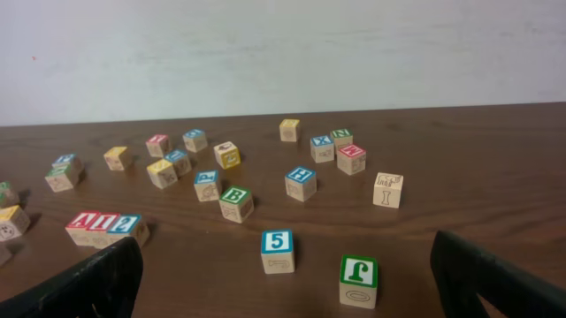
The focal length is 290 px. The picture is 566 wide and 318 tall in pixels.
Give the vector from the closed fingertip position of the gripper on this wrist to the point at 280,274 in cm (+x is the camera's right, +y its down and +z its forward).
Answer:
(0.1, 8.1, 18.9)

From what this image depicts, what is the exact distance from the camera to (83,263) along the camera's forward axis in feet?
0.230

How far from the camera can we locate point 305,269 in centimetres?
28.4

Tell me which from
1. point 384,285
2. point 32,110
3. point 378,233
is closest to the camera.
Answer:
point 384,285

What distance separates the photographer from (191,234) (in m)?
0.345

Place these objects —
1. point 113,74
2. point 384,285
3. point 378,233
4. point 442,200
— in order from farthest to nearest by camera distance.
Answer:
1. point 113,74
2. point 442,200
3. point 378,233
4. point 384,285

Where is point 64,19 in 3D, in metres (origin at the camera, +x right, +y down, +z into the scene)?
(-0.447, -0.286, 0.587)

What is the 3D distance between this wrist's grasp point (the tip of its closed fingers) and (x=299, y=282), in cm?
19.8

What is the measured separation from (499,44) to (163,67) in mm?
641

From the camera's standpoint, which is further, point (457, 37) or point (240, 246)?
point (457, 37)

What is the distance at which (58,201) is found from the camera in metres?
0.439

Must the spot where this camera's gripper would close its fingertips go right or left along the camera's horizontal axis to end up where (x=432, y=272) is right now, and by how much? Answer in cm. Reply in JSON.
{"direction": "right", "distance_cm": 4.9}

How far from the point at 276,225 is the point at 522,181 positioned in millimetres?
311

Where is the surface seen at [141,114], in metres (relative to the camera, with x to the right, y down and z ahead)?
(-0.328, -0.103, 0.678)

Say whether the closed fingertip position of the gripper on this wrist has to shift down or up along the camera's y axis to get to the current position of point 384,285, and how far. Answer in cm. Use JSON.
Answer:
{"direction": "down", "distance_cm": 8.2}

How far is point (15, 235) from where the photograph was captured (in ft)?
1.220

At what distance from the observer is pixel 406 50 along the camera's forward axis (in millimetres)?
521

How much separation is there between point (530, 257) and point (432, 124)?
286 millimetres

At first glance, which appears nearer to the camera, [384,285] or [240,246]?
[384,285]

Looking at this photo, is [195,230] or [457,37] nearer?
[195,230]

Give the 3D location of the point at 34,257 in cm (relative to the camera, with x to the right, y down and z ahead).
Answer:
(-29.8, 12.1, 34.4)

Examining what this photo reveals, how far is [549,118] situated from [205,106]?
25.24 inches

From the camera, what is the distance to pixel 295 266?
288 millimetres

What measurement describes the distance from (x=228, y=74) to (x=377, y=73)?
297 mm

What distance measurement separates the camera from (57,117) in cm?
71.9

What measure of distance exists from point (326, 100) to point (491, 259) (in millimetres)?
542

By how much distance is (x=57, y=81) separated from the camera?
665 millimetres
